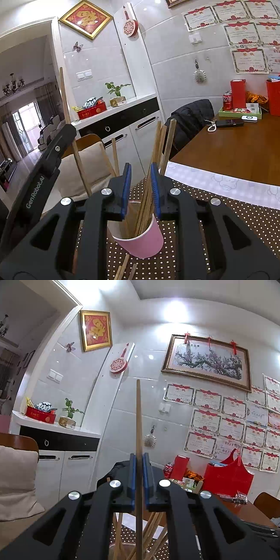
Input: Has the surface at (179, 440) got more than 1600 mm of space between it and the camera? Reply YES or NO.
Output: NO
Input: How far does the camera sit from the surface at (29, 410)?
Output: approx. 739 mm
Input: How much farther off is the surface at (131, 366) than the surface at (228, 396)?
Output: approx. 430 mm
